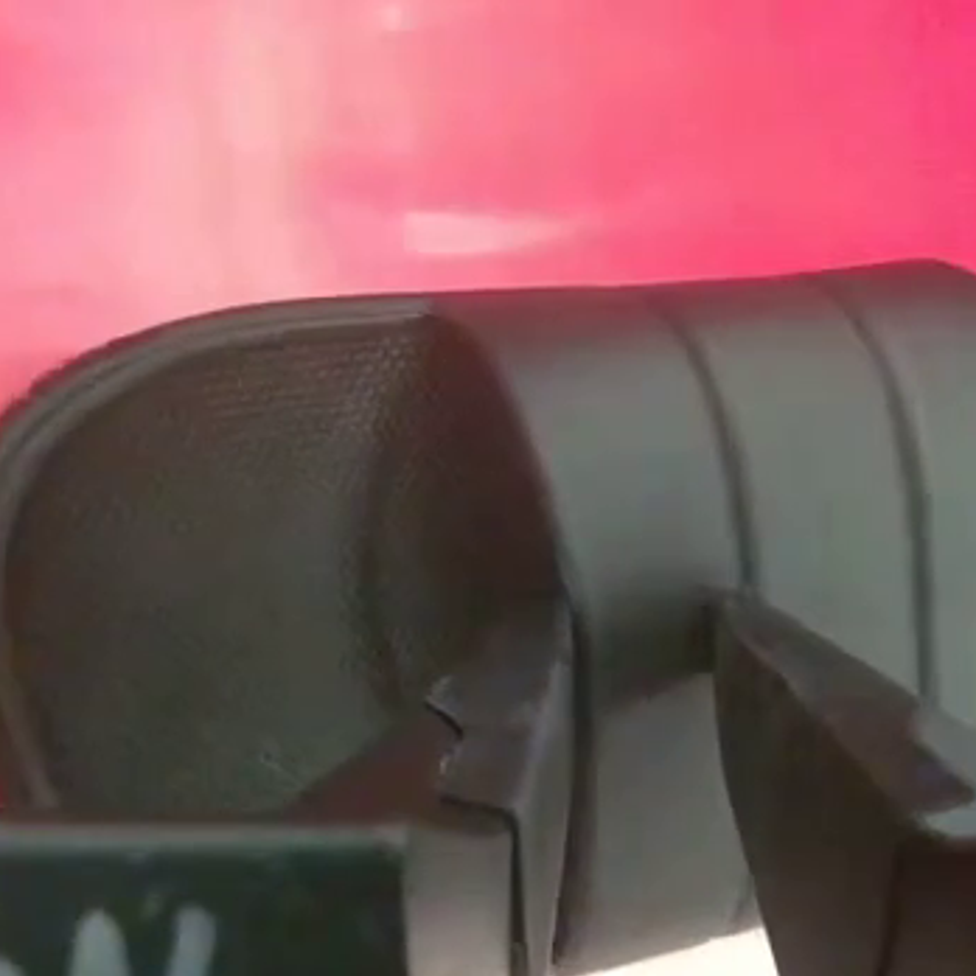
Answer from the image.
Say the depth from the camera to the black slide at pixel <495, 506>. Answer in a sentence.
The black slide at pixel <495, 506> appears at a camera distance of 11.5 centimetres.
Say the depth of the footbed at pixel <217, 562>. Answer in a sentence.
The footbed at pixel <217, 562> appears at a camera distance of 12.9 centimetres.
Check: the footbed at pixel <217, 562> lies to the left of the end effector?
Yes
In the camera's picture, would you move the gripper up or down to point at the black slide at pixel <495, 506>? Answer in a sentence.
In image space, the end effector points at the black slide at pixel <495, 506> after moving up.
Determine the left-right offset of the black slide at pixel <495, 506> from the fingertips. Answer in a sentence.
To be in line with the black slide at pixel <495, 506>, the fingertips should slide 1.8 centimetres to the left.
